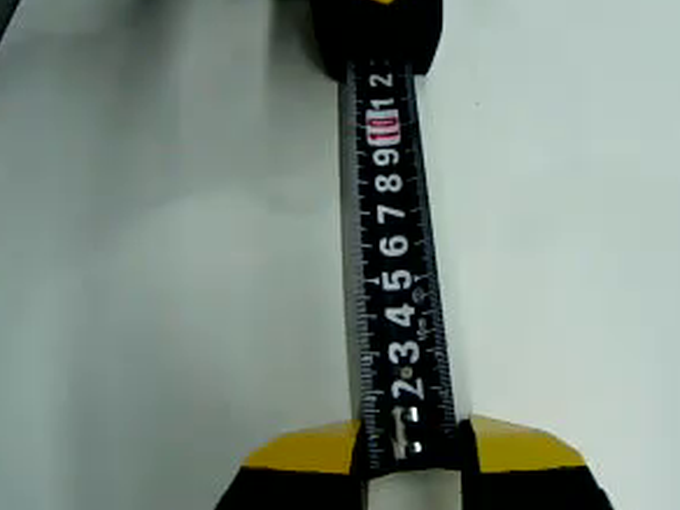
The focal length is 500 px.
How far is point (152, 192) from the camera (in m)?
0.155
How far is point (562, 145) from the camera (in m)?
0.160
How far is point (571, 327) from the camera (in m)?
0.133
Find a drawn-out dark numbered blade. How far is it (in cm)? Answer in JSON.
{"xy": [408, 411], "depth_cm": 11.2}
